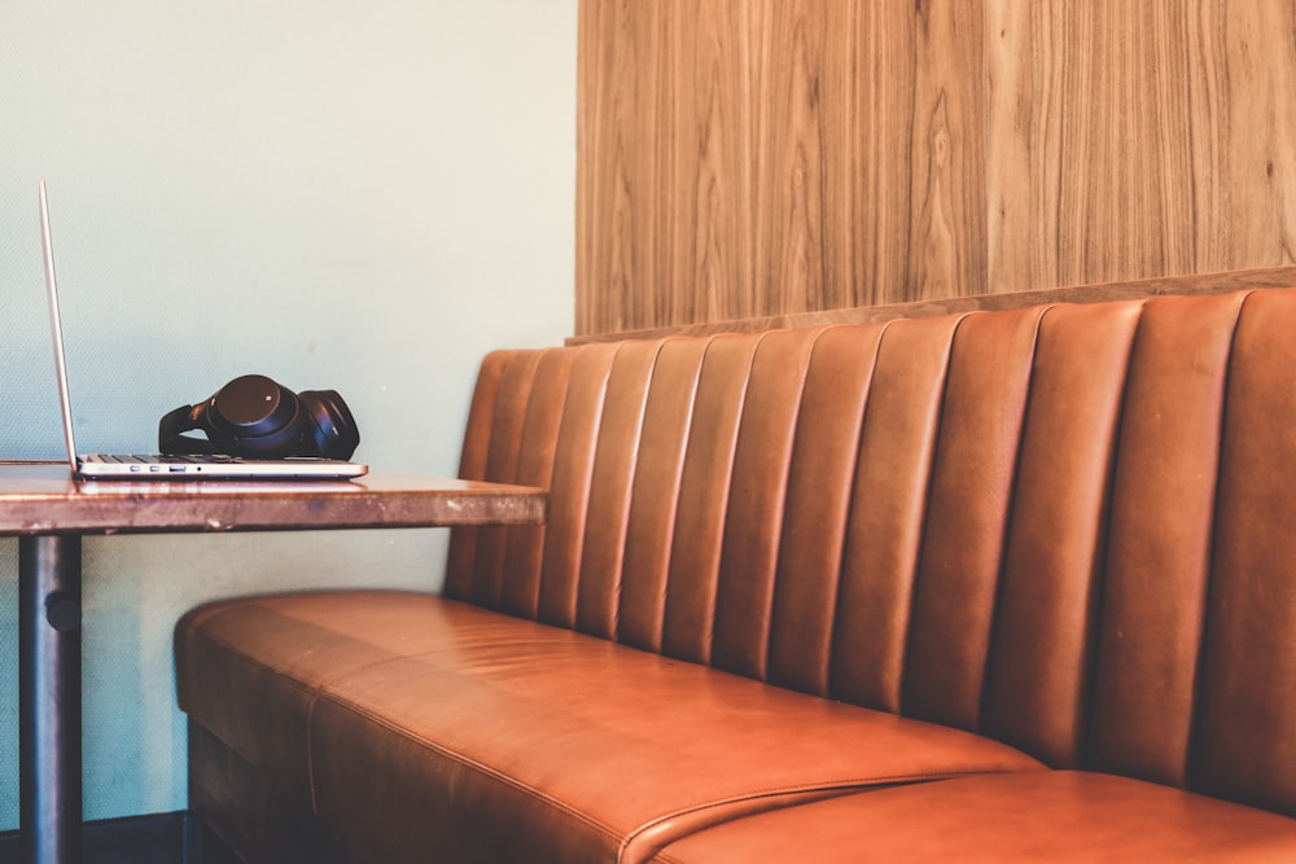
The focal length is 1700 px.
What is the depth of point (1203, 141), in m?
1.58
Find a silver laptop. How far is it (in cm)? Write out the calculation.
Location: (157, 460)
Edges: (51, 328), (346, 478)
Apparent size = √((346 − 51)² + (478 − 328)²) = 331 px
True size ≈ 27.2 cm
Depth = focal length × true size / apparent size = 1700 × 27.2 / 331 = 139.7 cm
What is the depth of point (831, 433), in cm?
170.9
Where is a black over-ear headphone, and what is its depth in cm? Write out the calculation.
Location: (262, 424)
Edges: (158, 424), (353, 421)
Apparent size = √((353 − 158)² + (424 − 421)²) = 195 px
True size ≈ 18.0 cm
Depth = focal length × true size / apparent size = 1700 × 18.0 / 195 = 156.9 cm
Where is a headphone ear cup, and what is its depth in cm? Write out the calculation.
Location: (255, 419)
Edges: (204, 406), (306, 429)
Apparent size = √((306 − 204)² + (429 − 406)²) = 105 px
True size ≈ 9.6 cm
Depth = focal length × true size / apparent size = 1700 × 9.6 / 105 = 155.4 cm
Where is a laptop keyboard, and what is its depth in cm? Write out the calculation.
Location: (158, 459)
Edges: (86, 459), (237, 460)
Apparent size = √((237 − 86)² + (460 − 459)²) = 151 px
True size ≈ 12.8 cm
Depth = focal length × true size / apparent size = 1700 × 12.8 / 151 = 144.1 cm
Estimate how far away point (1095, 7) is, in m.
1.68
